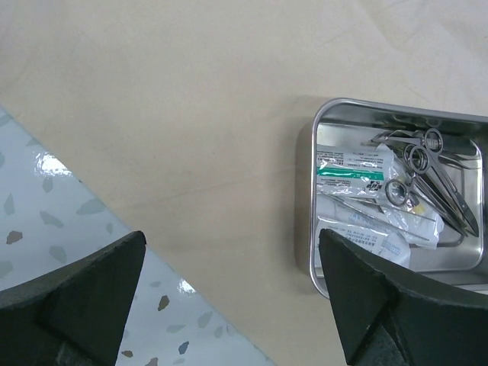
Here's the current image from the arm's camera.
fingertips to the shiny steel tray at (345, 122) = 18.4 cm
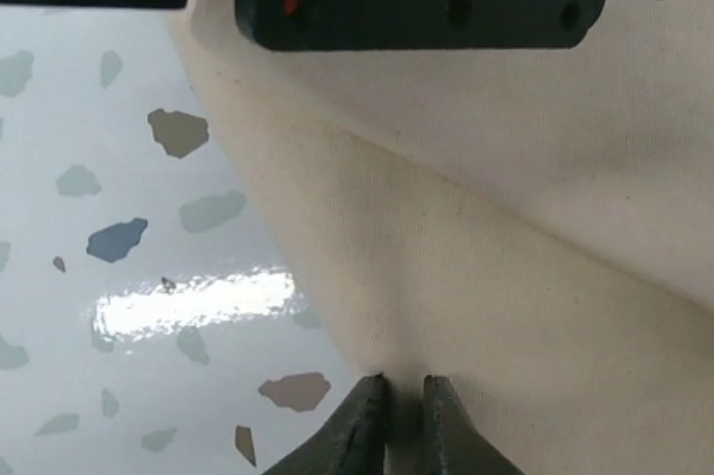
fingertips to the cloth at (675, 223) = 7.6 cm
